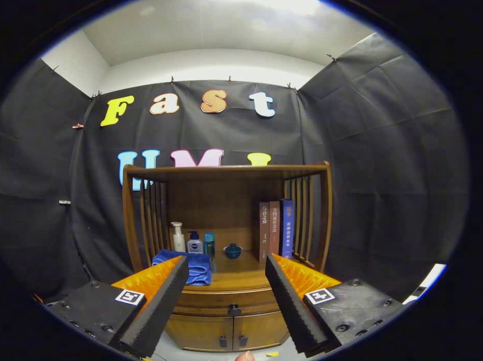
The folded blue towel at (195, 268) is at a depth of 16.4 inches.
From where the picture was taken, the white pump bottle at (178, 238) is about 22.0 inches away.
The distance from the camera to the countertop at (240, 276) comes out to 17.9 inches.
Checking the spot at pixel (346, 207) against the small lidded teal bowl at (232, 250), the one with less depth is the small lidded teal bowl at (232, 250).
